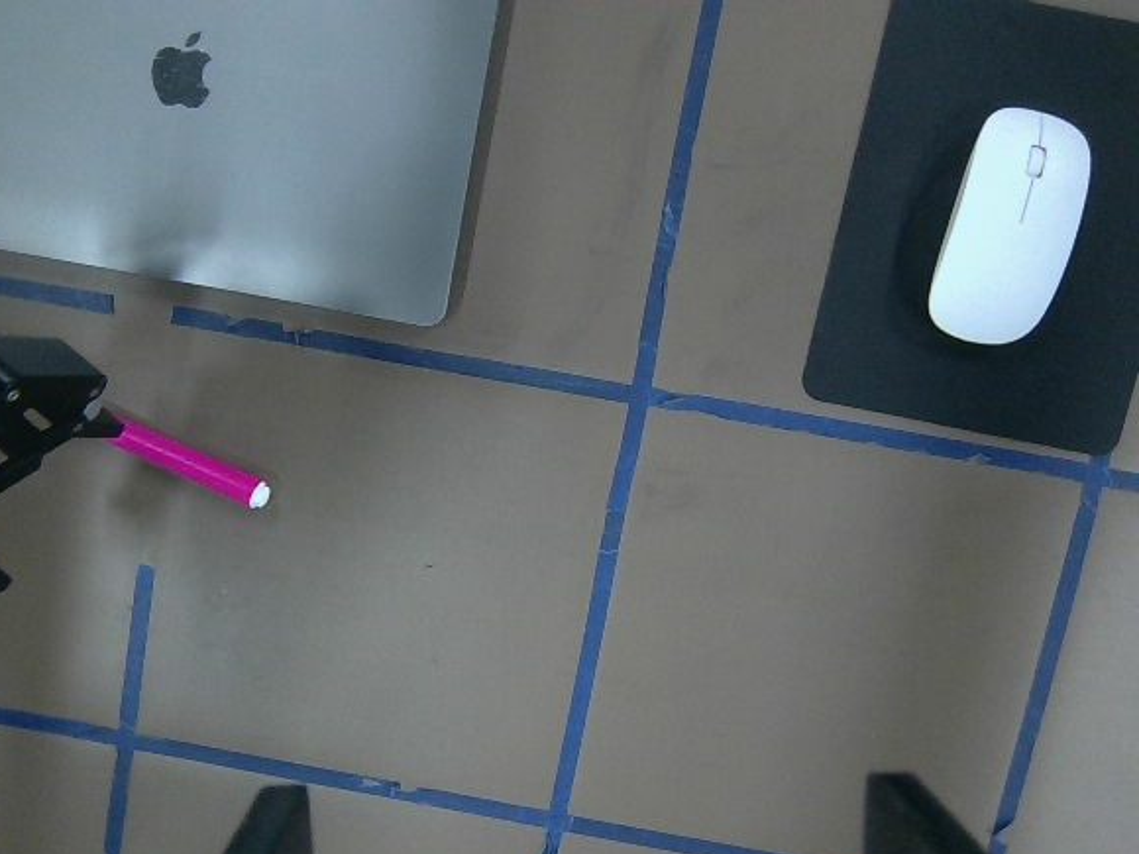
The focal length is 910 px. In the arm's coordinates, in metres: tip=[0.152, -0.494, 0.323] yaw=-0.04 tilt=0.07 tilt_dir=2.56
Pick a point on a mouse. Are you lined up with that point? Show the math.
Mouse: pixel (1018, 207)
Spot straight below the gripper: (574, 543)
Gap right in the image ~ 0.213 m
Gap up in the image ~ 0.165 m
Image right, in the arm's axes = (cos(yaw), sin(yaw)) = (cos(-0.04), sin(-0.04)) = (0.999, -0.040)
Image up, in the arm's axes = (-sin(yaw), cos(yaw)) = (0.040, 0.999)
Move = gap right * image right + gap up * image up = 0.213 * (0.999, -0.040) + 0.165 * (0.040, 0.999) = (0.219, 0.156) m
Goal = tip + move = (0.152, -0.494) + (0.219, 0.156) = (0.371, -0.338) m
Distance to move = sqrt(0.219**2 + 0.156**2) = 0.269 m
Lined up (within 0.02 m)? 0.269 >= 0.02, so no
